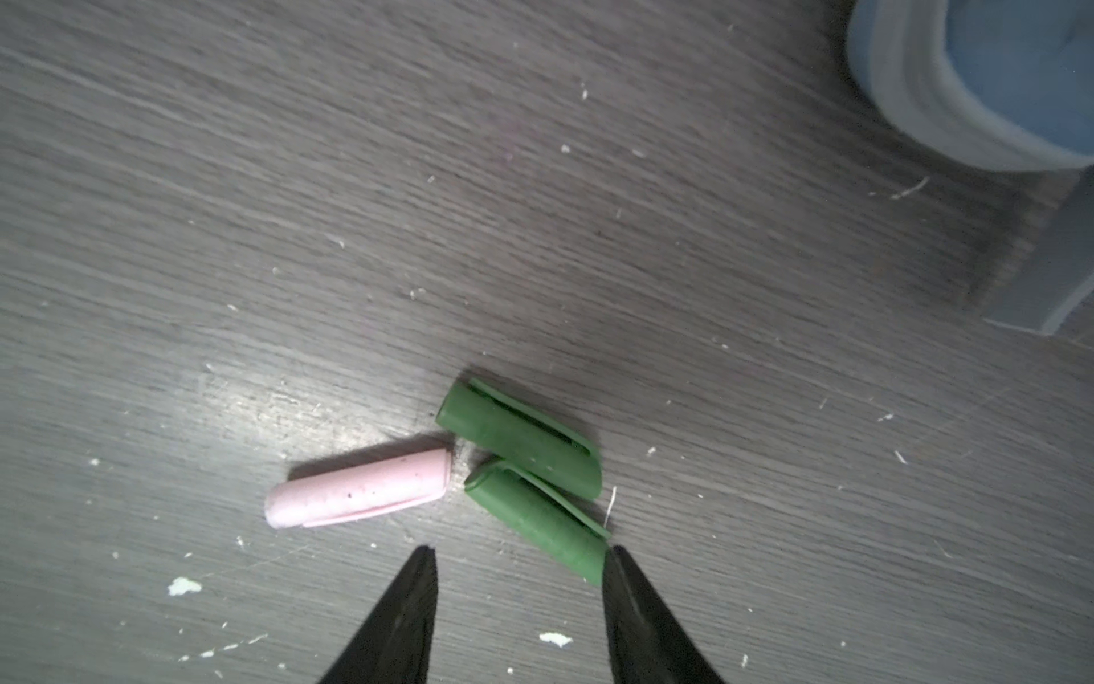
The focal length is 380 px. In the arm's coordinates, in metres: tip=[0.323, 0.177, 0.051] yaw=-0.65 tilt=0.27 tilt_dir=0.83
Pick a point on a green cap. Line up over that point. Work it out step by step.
Green cap: pixel (480, 414)
Going straight down, the gripper lands at: (516, 491)
Gap right in the picture ≈ -0.010 m
Gap up in the picture ≈ 0.025 m
Picture right, in the arm's axes = (cos(yaw), sin(yaw)) = (cos(-0.65), sin(-0.65)) = (0.796, -0.605)
Picture up, in the arm's axes = (-sin(yaw), cos(yaw)) = (0.605, 0.796)
Move = gap right × picture right + gap up × picture up = -0.010 × (0.796, -0.605) + 0.025 × (0.605, 0.796) = (0.007, 0.026) m
Target = tip + move = (0.323, 0.177) + (0.007, 0.026) = (0.330, 0.203) m
Distance to move = √(0.007² + 0.026²) = 0.027 m
Lined up before the move (within 0.02 m)? 0.027 ≥ 0.02, so no
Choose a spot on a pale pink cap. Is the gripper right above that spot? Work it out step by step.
Pale pink cap: pixel (389, 485)
Going straight down, the gripper lands at: (516, 491)
Gap right in the picture ≈ -0.039 m
Gap up in the picture ≈ 0.005 m
Picture right, in the arm's axes = (cos(yaw), sin(yaw)) = (cos(-0.65), sin(-0.65)) = (0.796, -0.605)
Picture up, in the arm's axes = (-sin(yaw), cos(yaw)) = (0.605, 0.796)
Move = gap right × picture right + gap up × picture up = -0.039 × (0.796, -0.605) + 0.005 × (0.605, 0.796) = (-0.028, 0.028) m
Target = tip + move = (0.323, 0.177) + (-0.028, 0.028) = (0.295, 0.205) m
Distance to move = √((-0.028)² + 0.028²) = 0.040 m
Lined up (within 0.02 m)? 0.040 ≥ 0.02, so no
